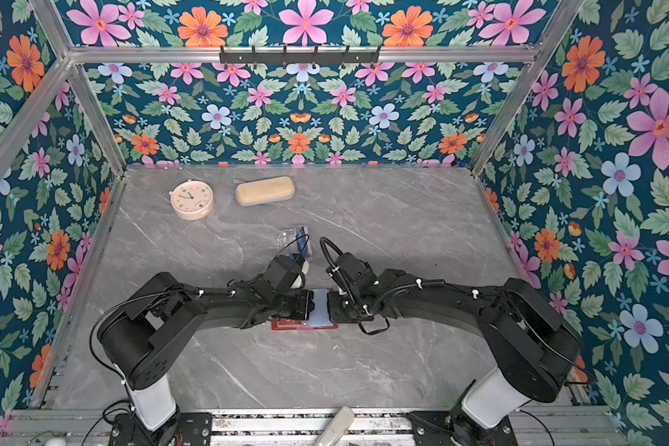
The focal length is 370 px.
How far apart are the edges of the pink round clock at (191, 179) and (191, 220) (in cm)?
13.3
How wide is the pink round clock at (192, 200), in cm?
12.8
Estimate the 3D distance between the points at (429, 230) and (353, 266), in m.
0.449
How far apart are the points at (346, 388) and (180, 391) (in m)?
0.364
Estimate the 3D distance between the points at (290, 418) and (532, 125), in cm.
95.9
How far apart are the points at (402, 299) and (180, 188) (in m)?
0.751
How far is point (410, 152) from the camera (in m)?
1.234
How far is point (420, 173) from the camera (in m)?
1.219
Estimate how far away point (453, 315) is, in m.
0.541
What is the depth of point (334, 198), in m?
1.151
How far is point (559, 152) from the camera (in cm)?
90.8
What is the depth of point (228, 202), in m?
1.139
